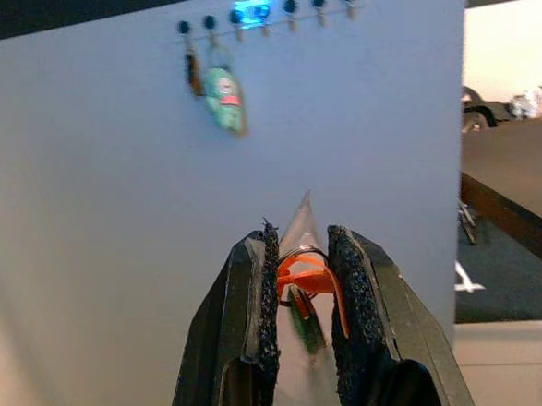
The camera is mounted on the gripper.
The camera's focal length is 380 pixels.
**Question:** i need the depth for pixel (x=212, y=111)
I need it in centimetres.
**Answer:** Approx. 48.0 cm.

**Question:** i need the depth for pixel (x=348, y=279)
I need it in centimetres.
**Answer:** Approx. 8.6 cm.

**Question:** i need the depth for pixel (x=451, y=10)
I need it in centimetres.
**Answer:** Approx. 43.8 cm.

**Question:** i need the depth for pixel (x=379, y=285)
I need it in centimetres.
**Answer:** Approx. 8.2 cm.

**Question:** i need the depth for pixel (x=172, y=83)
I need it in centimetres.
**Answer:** Approx. 49.3 cm.

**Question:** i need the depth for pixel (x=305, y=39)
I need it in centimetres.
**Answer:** Approx. 45.9 cm.

